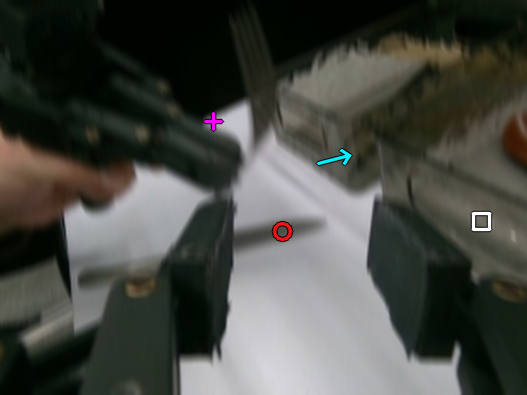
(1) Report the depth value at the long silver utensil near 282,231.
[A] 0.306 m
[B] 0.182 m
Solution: A
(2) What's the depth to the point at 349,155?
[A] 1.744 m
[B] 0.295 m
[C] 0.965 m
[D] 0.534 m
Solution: B
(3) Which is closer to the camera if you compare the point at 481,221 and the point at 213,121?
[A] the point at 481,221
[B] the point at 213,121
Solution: A
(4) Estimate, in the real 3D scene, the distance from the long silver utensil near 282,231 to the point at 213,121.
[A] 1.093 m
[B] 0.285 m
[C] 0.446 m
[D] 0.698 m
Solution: B
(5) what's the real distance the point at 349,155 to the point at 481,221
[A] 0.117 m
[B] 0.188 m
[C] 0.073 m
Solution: A
